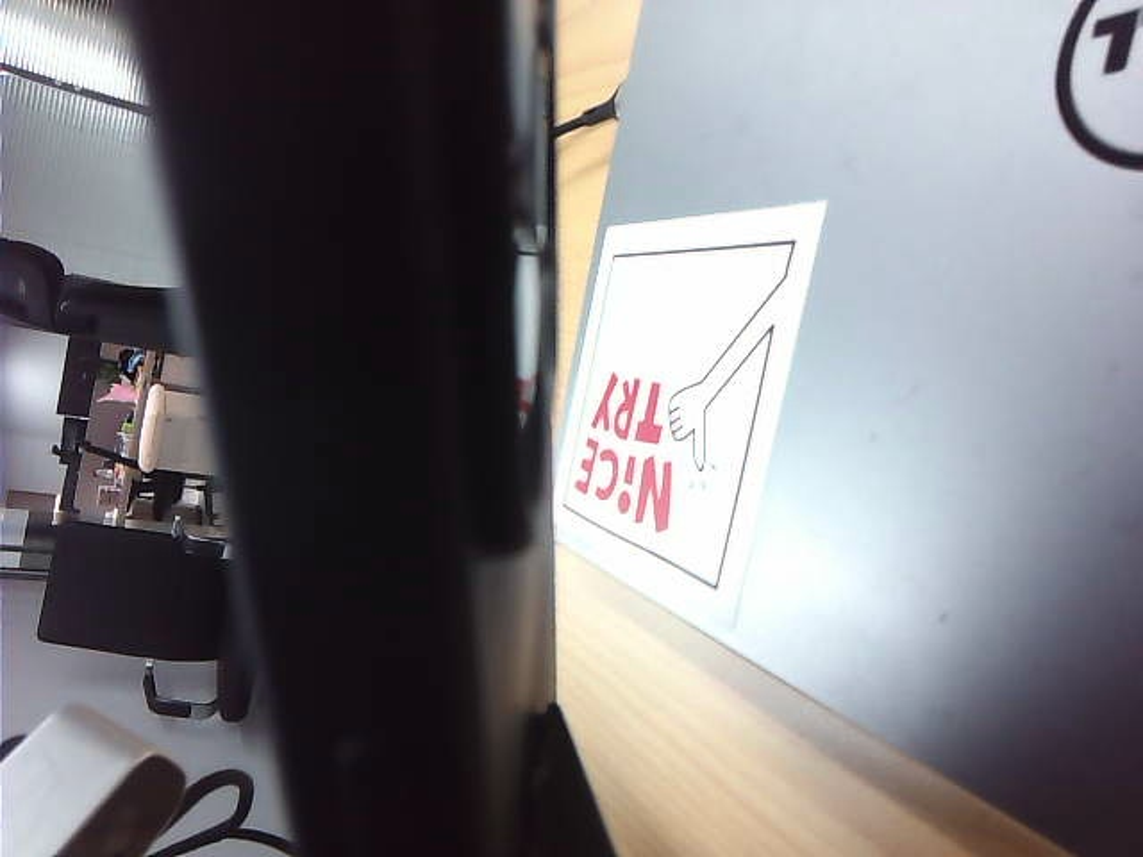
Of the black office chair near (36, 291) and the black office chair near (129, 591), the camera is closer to the black office chair near (36, 291).
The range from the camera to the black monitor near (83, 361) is 4.366 meters.
